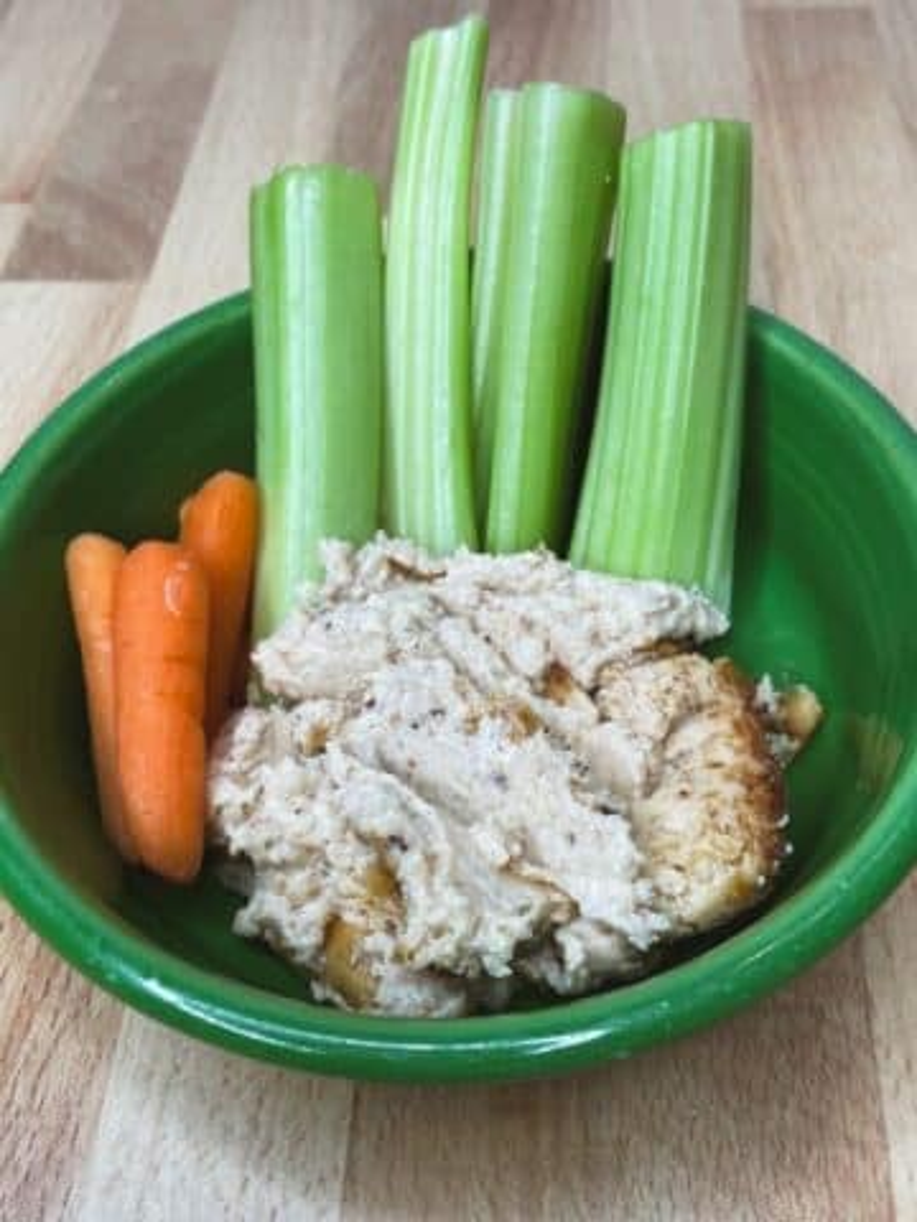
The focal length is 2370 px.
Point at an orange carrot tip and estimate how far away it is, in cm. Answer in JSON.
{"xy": [100, 668], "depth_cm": 38.2}
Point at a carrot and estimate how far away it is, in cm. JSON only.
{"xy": [161, 703], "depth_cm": 36.8}
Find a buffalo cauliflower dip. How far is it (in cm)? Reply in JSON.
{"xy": [495, 780], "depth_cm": 35.3}
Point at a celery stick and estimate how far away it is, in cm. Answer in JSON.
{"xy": [431, 294], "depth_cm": 41.6}
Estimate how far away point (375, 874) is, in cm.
34.7
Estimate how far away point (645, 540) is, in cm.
40.3
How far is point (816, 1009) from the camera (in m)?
0.360
